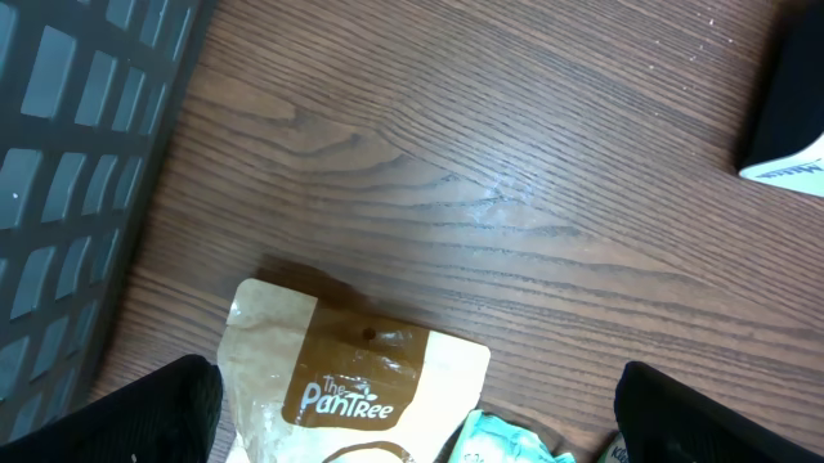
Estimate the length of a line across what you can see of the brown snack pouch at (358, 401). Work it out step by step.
True span ~ 14.3 cm
Edges: (218, 360), (455, 429)
Apparent span = sqrt((455 - 218)**2 + (429 - 360)**2) = 247 px
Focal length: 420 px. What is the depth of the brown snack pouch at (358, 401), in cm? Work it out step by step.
Depth = focal length * true span / apparent span = 420 * 14.3 / 247 = 24.3 cm
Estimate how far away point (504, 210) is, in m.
0.256
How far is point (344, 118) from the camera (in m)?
0.245
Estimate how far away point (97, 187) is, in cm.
16.7
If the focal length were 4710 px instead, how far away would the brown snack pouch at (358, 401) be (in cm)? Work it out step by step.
Depth = focal length * true span / apparent span = 4710 * 14.3 / 247 = 272.7 cm
